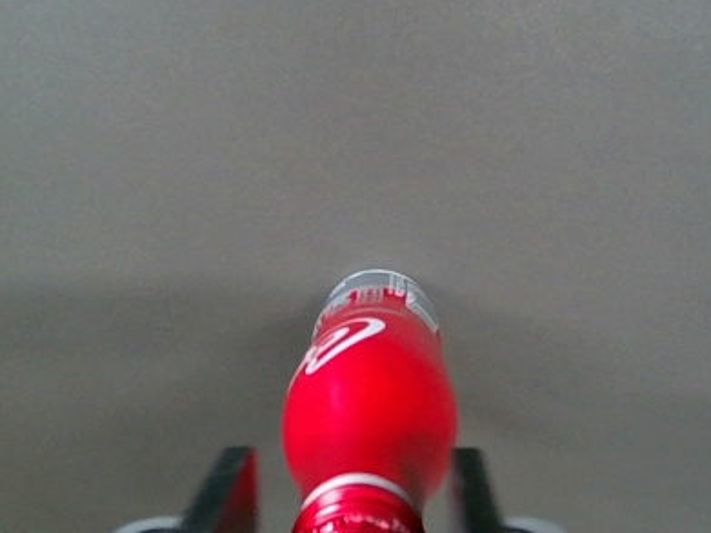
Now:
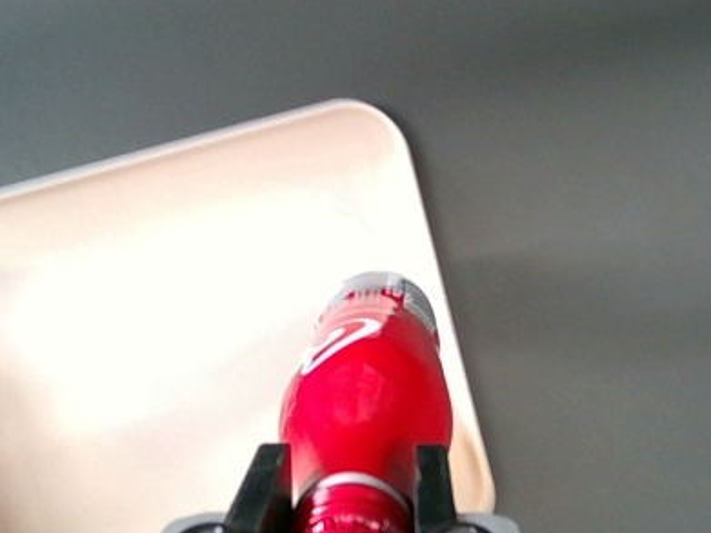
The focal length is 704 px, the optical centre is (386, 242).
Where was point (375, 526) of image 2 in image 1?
moved
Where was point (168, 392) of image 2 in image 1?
out of view
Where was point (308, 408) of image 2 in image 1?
moved
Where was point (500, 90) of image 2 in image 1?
out of view
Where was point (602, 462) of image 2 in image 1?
[8, 232]
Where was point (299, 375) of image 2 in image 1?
moved
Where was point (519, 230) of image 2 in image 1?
out of view
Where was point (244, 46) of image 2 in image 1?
out of view
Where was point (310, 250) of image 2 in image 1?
out of view
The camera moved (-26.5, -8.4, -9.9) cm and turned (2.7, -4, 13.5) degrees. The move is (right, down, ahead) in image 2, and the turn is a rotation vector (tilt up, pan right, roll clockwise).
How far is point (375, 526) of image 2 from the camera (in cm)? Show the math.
Same point in image 1: it moved, so can't triangulate
Depth by eye: about 13.2 cm
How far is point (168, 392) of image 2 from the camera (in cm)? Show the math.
Same point in image 1: out of view, so can't triangulate
Depth by eye: about 41.6 cm
